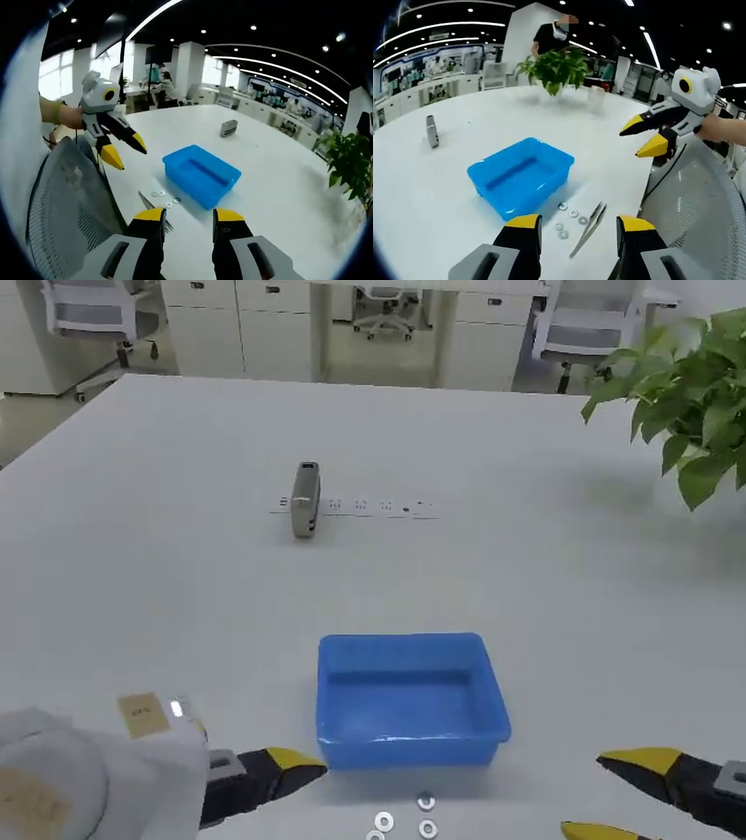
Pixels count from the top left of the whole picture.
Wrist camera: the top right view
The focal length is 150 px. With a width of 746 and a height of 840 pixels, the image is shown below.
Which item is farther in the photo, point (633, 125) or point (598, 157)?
point (598, 157)

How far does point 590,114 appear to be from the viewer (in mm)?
723

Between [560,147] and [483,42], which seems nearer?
[560,147]

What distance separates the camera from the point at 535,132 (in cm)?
47.2

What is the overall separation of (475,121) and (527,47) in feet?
8.776

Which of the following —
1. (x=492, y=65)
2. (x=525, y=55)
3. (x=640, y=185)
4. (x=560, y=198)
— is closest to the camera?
(x=560, y=198)

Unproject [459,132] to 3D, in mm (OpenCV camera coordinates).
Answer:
(-339, -27, 410)

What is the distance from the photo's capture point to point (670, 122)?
204 millimetres

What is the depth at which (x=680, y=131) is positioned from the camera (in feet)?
0.518

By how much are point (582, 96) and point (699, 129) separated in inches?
41.49

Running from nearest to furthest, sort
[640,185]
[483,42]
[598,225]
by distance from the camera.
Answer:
1. [598,225]
2. [640,185]
3. [483,42]

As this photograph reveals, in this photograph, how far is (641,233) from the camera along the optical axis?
0.062 m

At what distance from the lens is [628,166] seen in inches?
14.17

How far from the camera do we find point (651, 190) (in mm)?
285

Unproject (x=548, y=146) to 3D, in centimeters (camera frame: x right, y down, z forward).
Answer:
(-2.3, 1.4, 30.6)

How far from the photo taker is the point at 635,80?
184.91 inches

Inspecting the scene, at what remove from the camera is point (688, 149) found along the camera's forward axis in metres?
0.242

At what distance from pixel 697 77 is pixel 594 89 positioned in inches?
22.91

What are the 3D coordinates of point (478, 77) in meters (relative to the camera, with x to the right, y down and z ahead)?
(-1.527, -1.139, 2.216)

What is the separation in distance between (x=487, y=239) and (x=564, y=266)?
115 mm

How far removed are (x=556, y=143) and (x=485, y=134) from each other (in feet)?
0.744

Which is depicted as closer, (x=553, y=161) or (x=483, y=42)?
(x=553, y=161)

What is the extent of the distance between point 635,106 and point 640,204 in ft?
3.844
